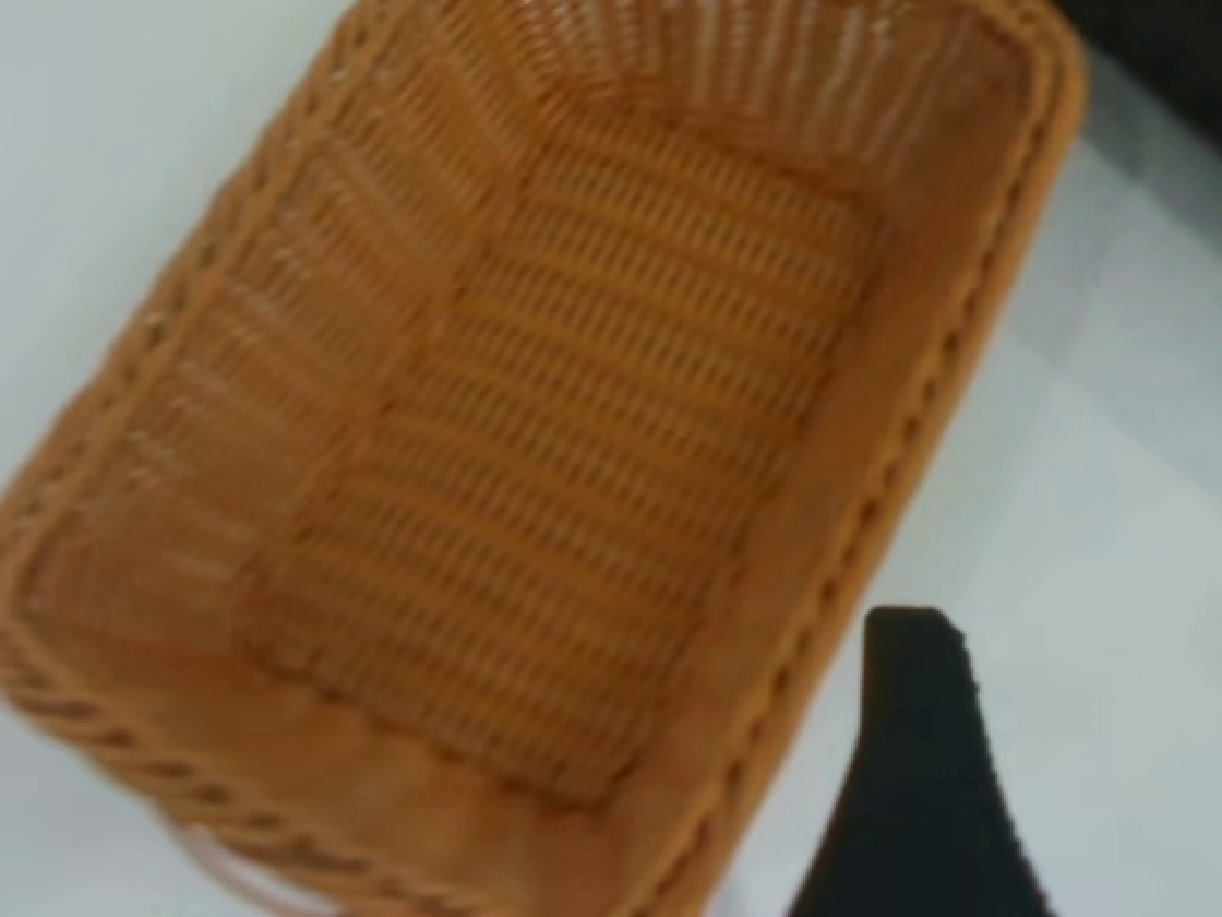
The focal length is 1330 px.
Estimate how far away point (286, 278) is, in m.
0.39
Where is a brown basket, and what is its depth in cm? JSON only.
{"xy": [439, 555], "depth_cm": 41.5}
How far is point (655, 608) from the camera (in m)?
0.41
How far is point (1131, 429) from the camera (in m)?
0.44
